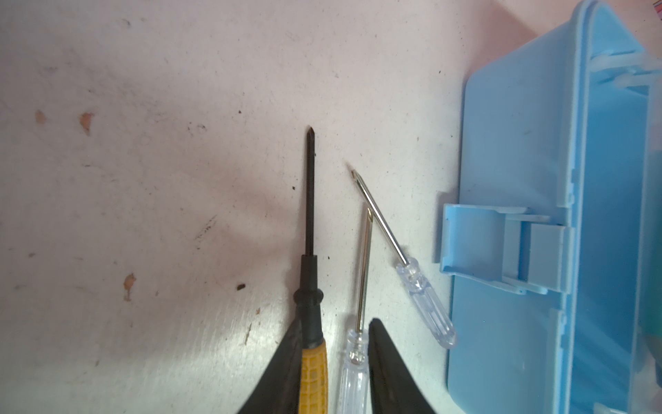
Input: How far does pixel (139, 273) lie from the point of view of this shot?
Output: Its depth is about 100 millimetres.
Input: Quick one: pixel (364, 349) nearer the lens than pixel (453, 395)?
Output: yes
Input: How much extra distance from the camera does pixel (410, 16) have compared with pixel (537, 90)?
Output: By about 24 millimetres.
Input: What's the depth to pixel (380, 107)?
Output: Somewhere near 151 millimetres.
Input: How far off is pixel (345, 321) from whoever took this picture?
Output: Approximately 145 millimetres.
